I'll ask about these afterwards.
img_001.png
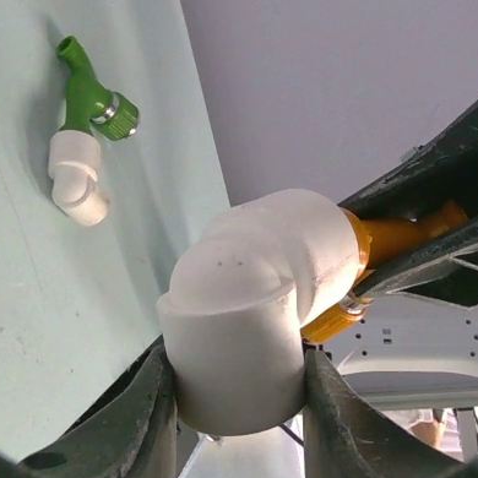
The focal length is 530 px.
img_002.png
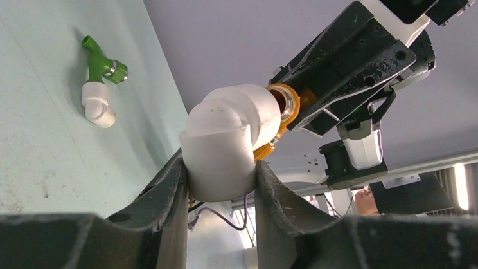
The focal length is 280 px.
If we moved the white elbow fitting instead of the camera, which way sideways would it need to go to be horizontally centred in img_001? Right.
